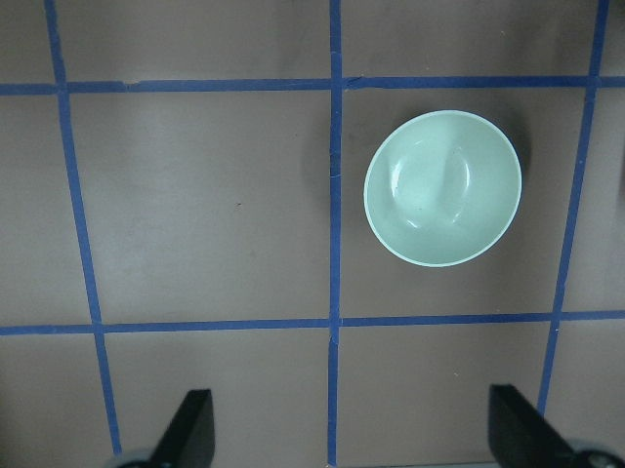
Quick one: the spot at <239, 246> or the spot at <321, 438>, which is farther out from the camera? The spot at <321, 438>.
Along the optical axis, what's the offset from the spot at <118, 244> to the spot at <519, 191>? -6 centimetres.
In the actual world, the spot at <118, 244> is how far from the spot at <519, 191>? 38 centimetres.
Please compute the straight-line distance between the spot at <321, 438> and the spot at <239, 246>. 25 centimetres.
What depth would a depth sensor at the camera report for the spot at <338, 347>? 49 centimetres.
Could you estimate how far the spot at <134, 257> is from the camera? 45 centimetres.
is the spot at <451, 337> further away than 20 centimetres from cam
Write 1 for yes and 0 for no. 1
